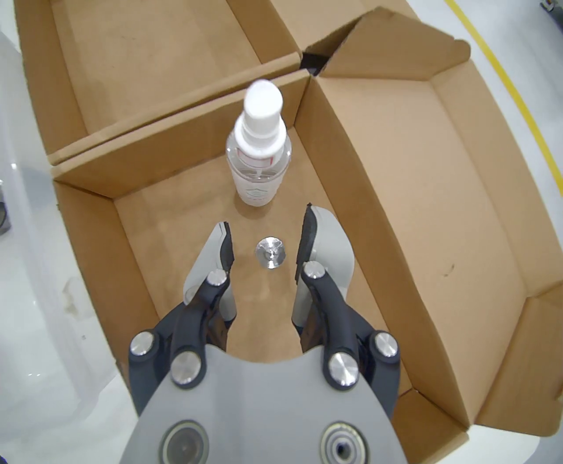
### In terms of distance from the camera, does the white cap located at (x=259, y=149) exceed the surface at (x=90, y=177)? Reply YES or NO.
NO

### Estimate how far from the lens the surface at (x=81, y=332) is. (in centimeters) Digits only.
11.8

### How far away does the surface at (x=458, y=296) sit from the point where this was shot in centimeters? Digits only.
17.0

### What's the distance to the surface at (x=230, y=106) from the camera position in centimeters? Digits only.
16.0

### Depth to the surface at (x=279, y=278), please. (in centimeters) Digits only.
21.2

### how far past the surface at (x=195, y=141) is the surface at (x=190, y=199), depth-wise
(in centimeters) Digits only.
3.2

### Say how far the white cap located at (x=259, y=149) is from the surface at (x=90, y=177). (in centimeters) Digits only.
15.2

